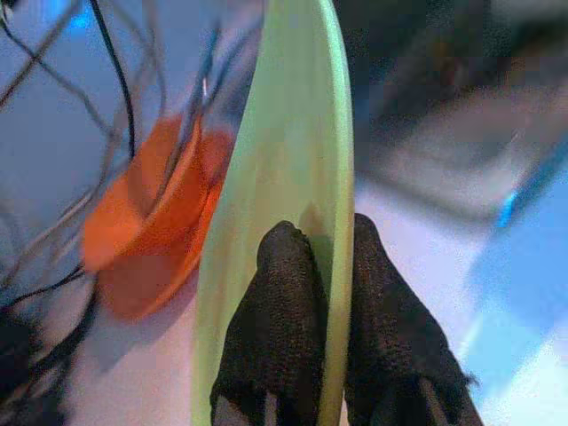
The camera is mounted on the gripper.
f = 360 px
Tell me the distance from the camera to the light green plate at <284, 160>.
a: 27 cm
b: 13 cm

b

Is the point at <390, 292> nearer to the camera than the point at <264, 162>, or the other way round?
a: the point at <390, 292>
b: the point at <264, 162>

a

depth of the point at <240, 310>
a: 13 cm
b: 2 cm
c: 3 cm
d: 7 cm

d

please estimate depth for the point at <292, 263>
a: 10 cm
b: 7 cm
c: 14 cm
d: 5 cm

b

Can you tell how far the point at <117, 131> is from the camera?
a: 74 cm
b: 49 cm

b

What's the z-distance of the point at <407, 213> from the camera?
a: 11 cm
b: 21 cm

b

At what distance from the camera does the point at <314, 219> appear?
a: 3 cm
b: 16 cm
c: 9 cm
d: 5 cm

c

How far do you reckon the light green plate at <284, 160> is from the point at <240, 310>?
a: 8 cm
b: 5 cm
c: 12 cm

a

